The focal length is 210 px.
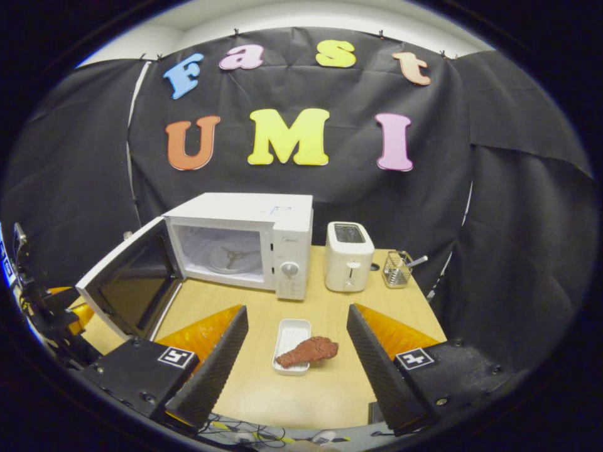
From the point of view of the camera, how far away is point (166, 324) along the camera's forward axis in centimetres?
36.6

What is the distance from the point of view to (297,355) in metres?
0.295

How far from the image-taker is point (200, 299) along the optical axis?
1.572 feet

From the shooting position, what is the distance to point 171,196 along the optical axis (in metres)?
0.896

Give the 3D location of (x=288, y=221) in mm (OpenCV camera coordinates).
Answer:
(-28, -12, 447)

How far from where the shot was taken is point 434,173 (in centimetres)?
76.3

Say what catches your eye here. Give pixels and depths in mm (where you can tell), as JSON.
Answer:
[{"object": "wire utensil holder", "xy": [398, 269]}, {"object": "small white tray", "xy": [292, 342], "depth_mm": 358}, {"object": "tabletop", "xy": [321, 376], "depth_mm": 281}, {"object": "white toaster", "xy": [348, 256], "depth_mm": 504}, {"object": "microwave oven", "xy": [249, 242], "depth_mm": 671}]

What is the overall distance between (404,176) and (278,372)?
0.911 metres

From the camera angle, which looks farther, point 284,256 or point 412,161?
point 412,161

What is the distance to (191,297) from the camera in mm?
479

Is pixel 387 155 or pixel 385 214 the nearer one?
pixel 387 155

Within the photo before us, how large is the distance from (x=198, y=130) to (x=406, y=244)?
3.910ft

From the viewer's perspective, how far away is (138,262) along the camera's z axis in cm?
36.6

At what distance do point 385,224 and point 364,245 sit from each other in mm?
421

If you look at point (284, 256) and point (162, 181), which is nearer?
point (284, 256)

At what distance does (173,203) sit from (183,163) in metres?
0.248

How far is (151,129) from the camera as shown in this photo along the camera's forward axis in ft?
2.477

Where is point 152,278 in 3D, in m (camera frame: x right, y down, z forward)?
(-0.399, 0.158, 0.416)
